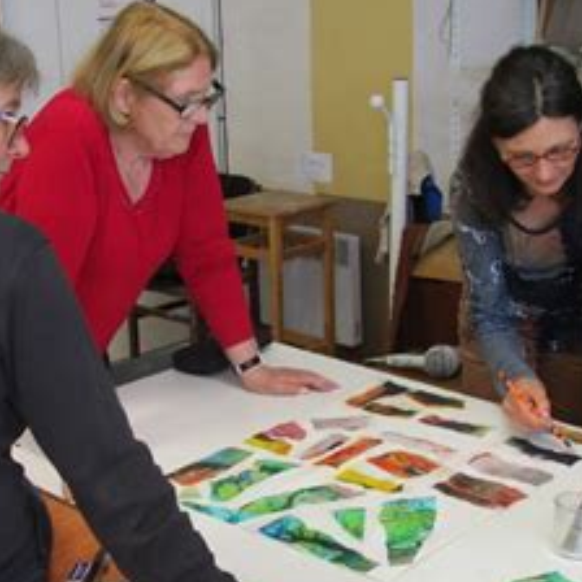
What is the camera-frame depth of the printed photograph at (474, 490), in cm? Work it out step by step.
Edges: (440, 482), (517, 502)
Real size parallel to the image plane ≈ 11.5 cm
Size in pixels = √((517 − 440)² + (502 − 482)²) = 80 px
Focal length ≈ 1170 px
Distance = focal length × real size / size in pixels = 1170 × 11.5 / 80 = 168.2 cm
